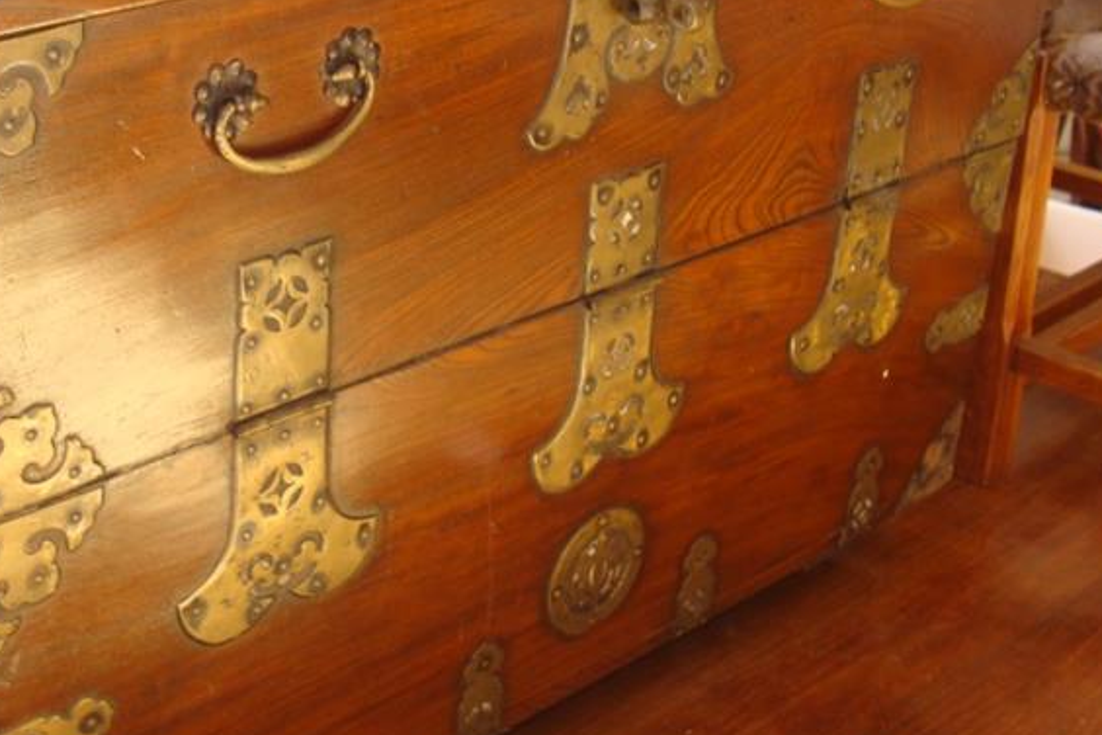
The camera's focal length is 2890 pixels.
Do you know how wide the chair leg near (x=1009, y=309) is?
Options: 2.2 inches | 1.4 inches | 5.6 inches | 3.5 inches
1.4 inches
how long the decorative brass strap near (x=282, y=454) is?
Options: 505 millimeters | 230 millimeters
230 millimeters
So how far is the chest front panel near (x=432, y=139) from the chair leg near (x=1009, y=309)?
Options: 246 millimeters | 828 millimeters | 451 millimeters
828 millimeters
